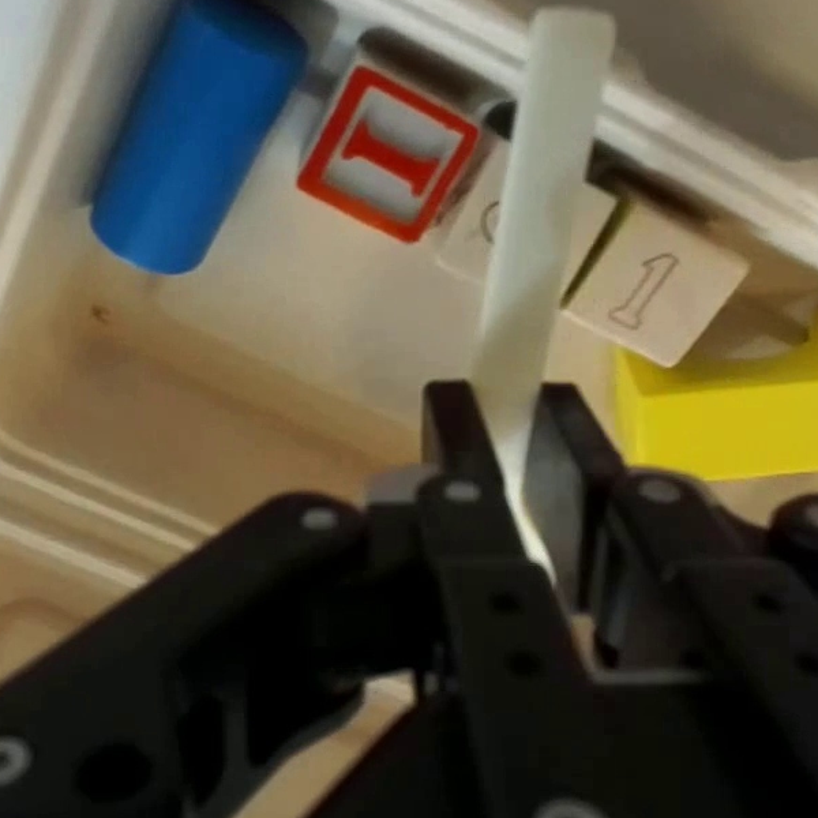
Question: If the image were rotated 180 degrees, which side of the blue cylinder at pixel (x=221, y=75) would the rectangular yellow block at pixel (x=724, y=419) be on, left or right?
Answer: Left.

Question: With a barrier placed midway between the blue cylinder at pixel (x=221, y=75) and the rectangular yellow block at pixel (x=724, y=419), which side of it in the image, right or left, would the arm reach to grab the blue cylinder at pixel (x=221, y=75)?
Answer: Left.

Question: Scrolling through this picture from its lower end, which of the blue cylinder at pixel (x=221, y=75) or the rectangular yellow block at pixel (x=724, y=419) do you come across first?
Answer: The rectangular yellow block.

